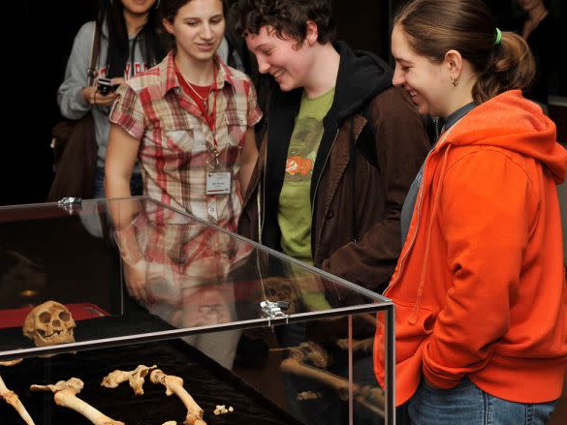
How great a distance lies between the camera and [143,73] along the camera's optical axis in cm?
400

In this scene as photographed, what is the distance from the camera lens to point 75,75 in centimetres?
503

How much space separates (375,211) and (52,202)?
1.18m

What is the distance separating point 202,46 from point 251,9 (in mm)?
704

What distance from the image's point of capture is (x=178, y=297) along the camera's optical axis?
241 cm

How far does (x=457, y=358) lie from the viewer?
2370 millimetres

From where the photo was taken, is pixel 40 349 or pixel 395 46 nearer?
pixel 40 349

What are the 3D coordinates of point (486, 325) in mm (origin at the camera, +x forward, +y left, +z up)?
(2302, -408, -229)

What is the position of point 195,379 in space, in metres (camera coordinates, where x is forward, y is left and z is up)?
(2.29, 0.18, -0.33)

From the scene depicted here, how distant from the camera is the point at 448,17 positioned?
2.46 metres

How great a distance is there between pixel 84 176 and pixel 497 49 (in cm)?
250

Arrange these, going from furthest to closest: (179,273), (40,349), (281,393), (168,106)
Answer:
1. (168,106)
2. (179,273)
3. (281,393)
4. (40,349)

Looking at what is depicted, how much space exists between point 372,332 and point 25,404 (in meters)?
0.67

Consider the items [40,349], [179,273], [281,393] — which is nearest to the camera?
[40,349]

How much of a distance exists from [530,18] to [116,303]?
5.73 m

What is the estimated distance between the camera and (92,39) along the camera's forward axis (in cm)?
502

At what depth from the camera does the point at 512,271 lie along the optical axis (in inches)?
90.7

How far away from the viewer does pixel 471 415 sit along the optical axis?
2466 millimetres

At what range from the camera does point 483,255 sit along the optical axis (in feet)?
7.45

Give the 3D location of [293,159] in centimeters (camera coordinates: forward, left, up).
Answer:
(314, -3, 15)

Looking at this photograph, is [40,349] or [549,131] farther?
[549,131]

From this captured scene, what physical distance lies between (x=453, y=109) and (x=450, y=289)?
44cm

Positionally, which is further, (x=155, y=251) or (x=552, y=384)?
(x=155, y=251)
